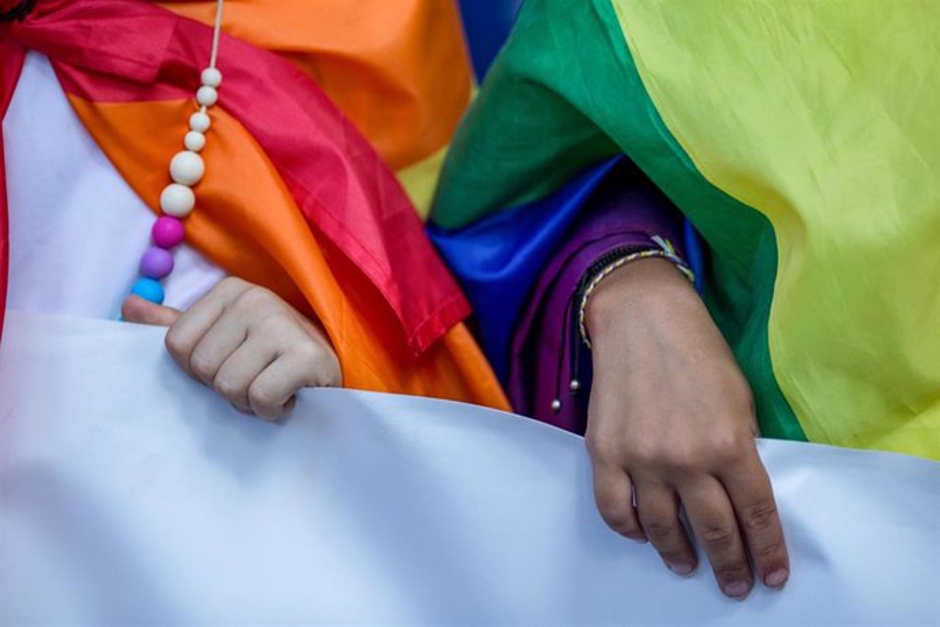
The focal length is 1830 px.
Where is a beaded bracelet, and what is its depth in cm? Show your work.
Position in the image: (621, 262)
Edge pixels: (578, 310), (672, 246)
Apparent size = sqrt((672 - 578)**2 + (310 - 246)**2) = 114 px
True size ~ 5.1 cm
Depth = focal length * true size / apparent size = 1830 * 5.1 / 114 = 81.9 cm
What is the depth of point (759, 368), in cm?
75.9
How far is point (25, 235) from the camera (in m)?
0.801
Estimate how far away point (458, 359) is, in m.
0.844
